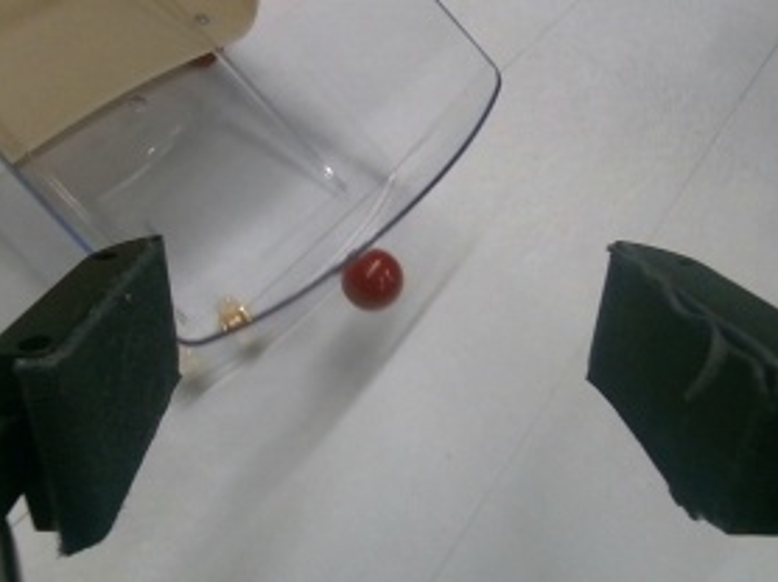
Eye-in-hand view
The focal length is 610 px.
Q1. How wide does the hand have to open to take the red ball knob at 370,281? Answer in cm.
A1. The red ball knob at 370,281: about 1.6 centimeters.

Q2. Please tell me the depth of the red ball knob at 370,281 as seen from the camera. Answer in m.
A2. Its depth is about 0.164 meters.

